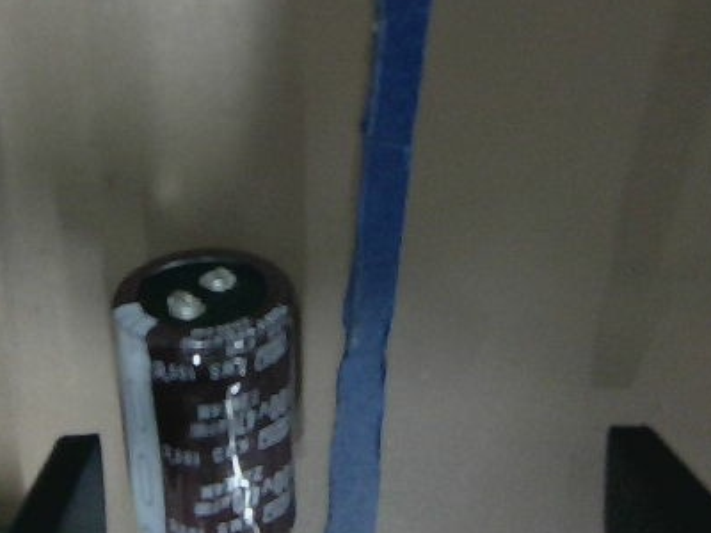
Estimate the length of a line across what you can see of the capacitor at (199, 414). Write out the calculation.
Physical size ~ 3.0 cm
Edge pixels: (123, 421), (299, 406)
Apparent size = sqrt((299 - 123)**2 + (421 - 406)**2) = 177 px
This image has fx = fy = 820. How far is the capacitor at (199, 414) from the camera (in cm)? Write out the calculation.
Depth = focal length * physical size / apparent size = 820 * 3.0 / 177 = 13.9 cm
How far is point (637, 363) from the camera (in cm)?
15.6
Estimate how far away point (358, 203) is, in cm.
14.9
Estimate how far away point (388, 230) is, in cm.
15.0
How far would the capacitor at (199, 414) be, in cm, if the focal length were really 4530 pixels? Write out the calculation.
Depth = focal length * physical size / apparent size = 4530 * 3.0 / 177 = 76.8 cm
